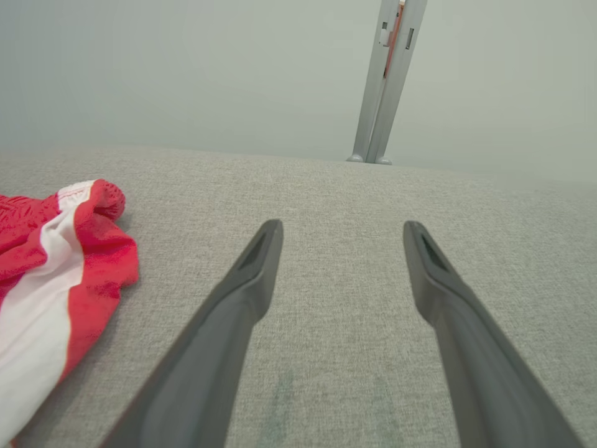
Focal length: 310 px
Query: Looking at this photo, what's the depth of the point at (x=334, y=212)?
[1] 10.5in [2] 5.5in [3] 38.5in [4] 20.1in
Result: [1] 10.5in
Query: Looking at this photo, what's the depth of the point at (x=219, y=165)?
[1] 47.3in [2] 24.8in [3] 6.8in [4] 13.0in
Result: [4] 13.0in
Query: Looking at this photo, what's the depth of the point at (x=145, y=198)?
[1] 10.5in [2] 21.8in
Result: [1] 10.5in
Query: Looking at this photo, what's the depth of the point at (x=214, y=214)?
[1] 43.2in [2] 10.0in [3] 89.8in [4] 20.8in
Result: [2] 10.0in
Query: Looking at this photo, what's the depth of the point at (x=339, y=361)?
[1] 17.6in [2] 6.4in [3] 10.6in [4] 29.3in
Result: [2] 6.4in
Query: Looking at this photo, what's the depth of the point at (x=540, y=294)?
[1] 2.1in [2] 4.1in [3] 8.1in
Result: [3] 8.1in
